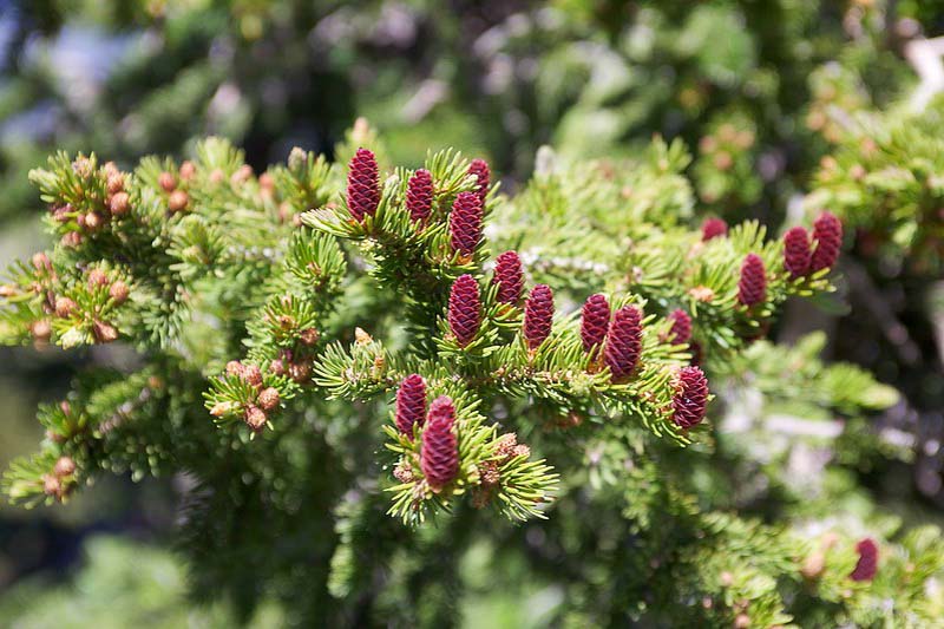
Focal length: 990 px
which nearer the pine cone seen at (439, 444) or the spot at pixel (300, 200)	The pine cone seen at (439, 444).
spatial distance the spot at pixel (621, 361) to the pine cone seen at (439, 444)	8 centimeters.
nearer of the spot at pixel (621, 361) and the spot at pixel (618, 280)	The spot at pixel (621, 361).
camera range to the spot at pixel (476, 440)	34 centimeters.
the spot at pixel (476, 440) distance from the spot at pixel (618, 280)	13 centimeters.
